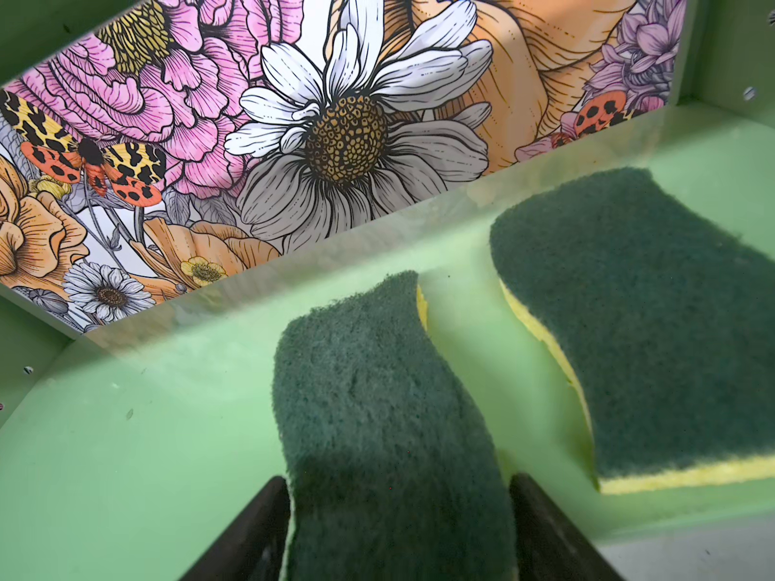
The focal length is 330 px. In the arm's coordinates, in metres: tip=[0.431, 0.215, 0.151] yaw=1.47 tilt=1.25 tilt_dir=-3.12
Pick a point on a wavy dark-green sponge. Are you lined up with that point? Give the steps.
Wavy dark-green sponge: at (381, 427)
Where the gripper would land if lowered vertically: (394, 493)
Offset right in the image ~ -0.003 m
Offset up in the image ~ 0.017 m
Image right, in the arm's axes = (cos(yaw), sin(yaw)) = (cos(1.47), sin(1.47)) = (0.101, 0.995)
Image up, in the arm's axes = (-sin(yaw), cos(yaw)) = (-0.995, 0.101)
Move = offset right * image right + offset up * image up = -0.003 * (0.101, 0.995) + 0.017 * (-0.995, 0.101) = (-0.017, -0.001) m
New position = tip + move = (0.431, 0.215) + (-0.017, -0.001) = (0.414, 0.214) m
Length of the move = sqrt((-0.017)**2 + (-0.001)**2) = 0.017 m
Lined up (within 0.02 m)? 0.017 < 0.02, so yes
